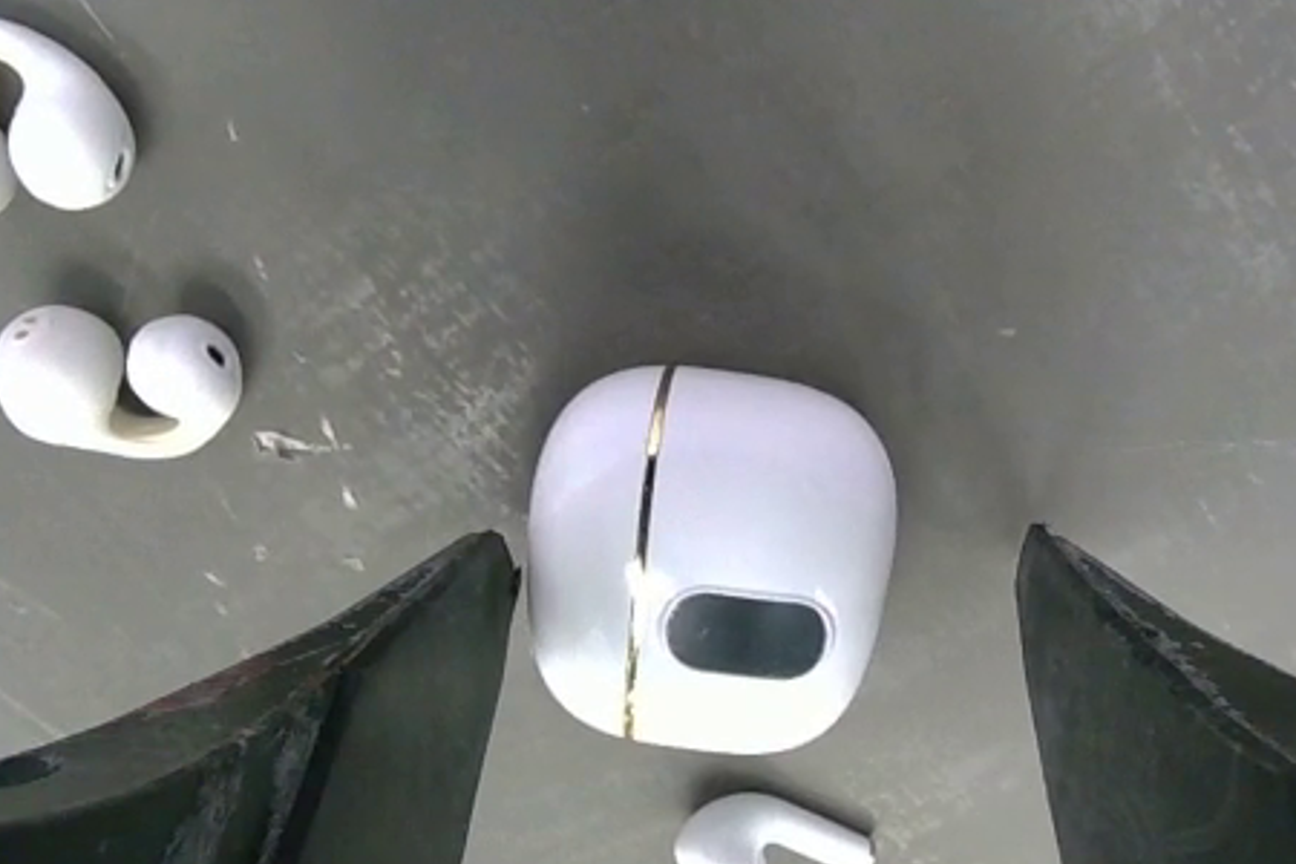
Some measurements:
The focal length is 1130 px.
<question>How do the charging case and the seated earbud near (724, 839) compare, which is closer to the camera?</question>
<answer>the charging case</answer>
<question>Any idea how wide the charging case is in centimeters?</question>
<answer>Best guess: 4.4 centimetres.</answer>
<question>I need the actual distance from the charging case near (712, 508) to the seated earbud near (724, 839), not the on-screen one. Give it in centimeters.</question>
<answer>Straight line: 7.3 centimetres.</answer>
